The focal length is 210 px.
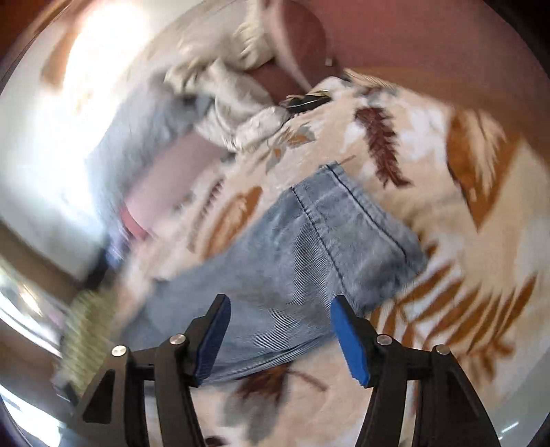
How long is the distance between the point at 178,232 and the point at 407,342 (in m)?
0.541

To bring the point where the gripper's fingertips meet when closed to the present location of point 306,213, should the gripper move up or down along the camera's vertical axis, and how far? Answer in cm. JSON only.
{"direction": "up", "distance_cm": 6.8}

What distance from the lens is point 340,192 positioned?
8.37 inches

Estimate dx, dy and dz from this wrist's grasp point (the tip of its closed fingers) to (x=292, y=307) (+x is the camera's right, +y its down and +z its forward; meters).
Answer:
(0.010, 0.020, 0.052)

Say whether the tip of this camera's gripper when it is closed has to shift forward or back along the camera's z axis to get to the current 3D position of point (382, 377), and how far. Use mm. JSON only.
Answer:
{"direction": "back", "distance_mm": 76}

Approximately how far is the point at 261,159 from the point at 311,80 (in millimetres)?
352

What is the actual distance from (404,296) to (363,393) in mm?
80

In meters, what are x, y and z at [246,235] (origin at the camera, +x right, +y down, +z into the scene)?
(-0.042, -0.011, 0.278)

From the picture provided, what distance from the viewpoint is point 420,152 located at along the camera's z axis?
18.7cm

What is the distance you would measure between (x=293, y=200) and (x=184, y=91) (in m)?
0.558

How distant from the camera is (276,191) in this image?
12.88 inches

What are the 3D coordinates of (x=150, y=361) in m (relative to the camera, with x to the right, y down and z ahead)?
(-0.049, 0.045, 0.061)

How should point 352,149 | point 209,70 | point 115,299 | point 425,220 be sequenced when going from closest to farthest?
1. point 425,220
2. point 352,149
3. point 209,70
4. point 115,299

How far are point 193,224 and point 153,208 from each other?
310mm

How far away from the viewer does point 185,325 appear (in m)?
0.268

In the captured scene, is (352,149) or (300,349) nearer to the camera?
(300,349)

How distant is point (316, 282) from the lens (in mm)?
181

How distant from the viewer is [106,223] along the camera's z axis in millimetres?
651

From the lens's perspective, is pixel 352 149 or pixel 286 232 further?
pixel 352 149

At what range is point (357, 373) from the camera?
6.5cm

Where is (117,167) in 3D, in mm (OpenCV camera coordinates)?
(-551, -259, 533)

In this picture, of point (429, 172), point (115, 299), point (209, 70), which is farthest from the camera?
point (115, 299)

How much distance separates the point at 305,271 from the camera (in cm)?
19.2

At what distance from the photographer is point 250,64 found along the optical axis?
1.531 ft

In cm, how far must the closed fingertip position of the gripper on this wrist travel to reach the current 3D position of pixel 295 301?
5.8

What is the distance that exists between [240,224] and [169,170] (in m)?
0.436
